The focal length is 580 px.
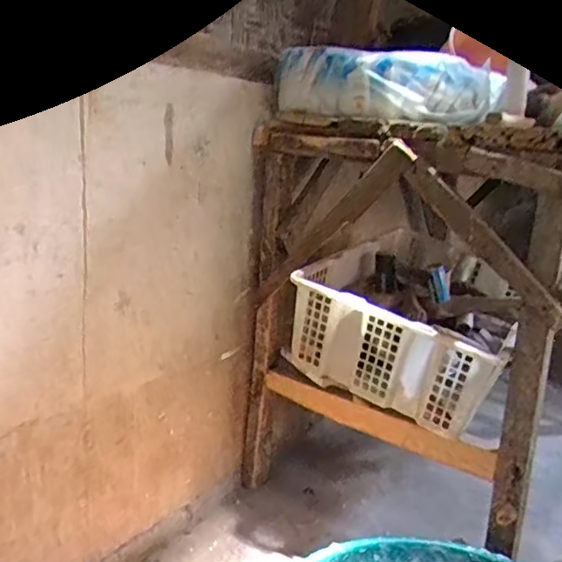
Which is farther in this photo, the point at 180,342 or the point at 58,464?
the point at 180,342

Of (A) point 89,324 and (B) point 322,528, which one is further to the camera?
(B) point 322,528

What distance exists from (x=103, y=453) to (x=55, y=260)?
303 mm

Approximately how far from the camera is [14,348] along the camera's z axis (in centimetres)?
71.3

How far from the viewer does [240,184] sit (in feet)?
3.312

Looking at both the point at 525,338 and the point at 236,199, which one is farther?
the point at 236,199

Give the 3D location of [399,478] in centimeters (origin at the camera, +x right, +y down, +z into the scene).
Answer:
(25.1, 41.7, 123.2)

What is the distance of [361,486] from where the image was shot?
49.09 inches

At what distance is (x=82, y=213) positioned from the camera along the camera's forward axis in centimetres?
74.7

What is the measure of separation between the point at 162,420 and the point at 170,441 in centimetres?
4.9

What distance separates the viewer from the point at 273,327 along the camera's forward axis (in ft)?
3.483

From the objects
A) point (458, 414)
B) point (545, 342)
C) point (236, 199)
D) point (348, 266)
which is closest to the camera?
point (545, 342)

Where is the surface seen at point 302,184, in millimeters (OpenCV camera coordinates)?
(38, -171, 1035)

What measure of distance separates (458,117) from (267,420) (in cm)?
64.9

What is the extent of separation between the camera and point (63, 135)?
70.6 cm

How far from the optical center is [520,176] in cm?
71.1

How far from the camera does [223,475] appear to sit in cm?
111.0

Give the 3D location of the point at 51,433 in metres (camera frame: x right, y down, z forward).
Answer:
(-0.305, 0.203, 0.774)

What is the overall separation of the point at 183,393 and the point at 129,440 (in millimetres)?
121

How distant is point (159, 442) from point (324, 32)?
89.8 centimetres

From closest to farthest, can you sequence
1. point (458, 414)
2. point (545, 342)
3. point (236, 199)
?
point (545, 342)
point (458, 414)
point (236, 199)

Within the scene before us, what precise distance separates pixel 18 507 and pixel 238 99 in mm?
665

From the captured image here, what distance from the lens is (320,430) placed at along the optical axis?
1.277 metres
